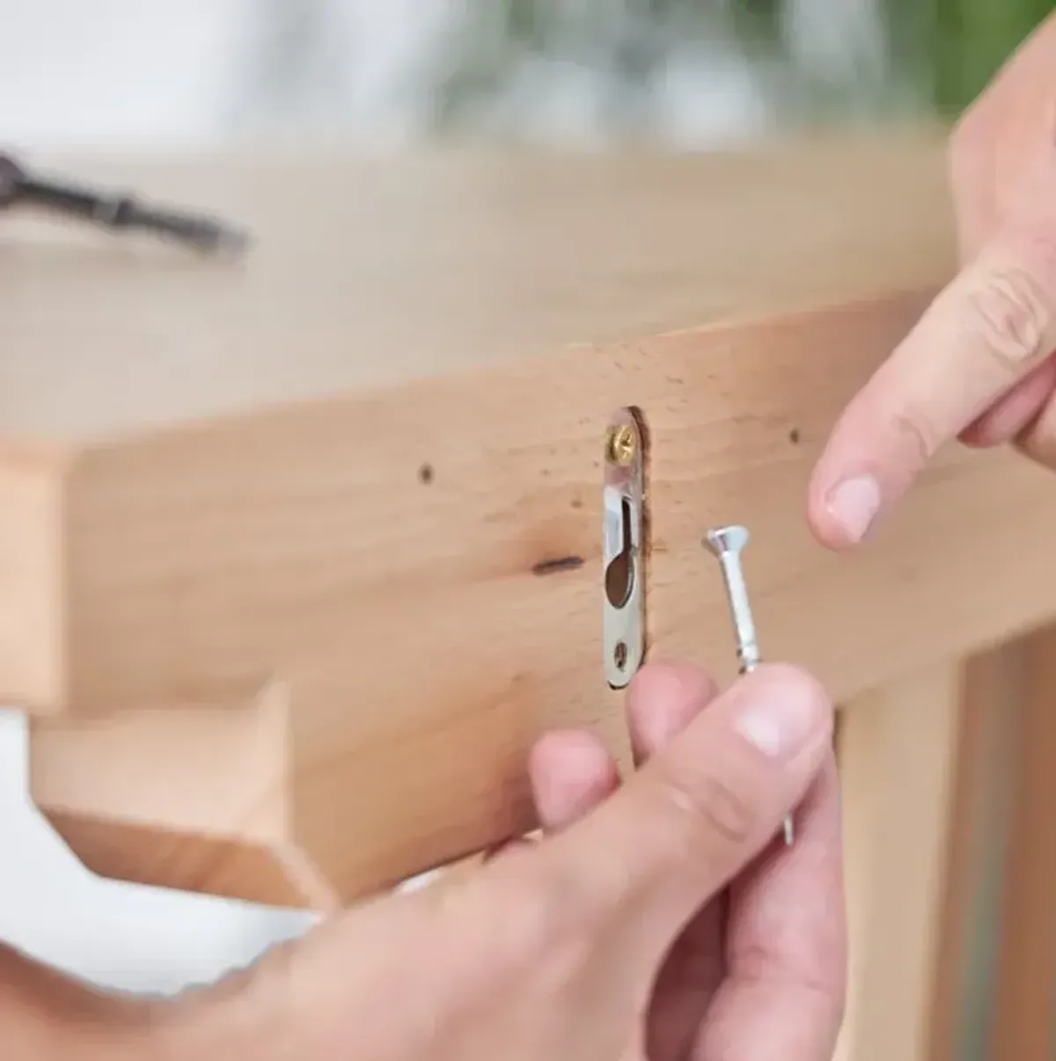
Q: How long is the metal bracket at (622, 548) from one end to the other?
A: 5.2 centimeters
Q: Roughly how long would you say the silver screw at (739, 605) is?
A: 6.0 centimeters
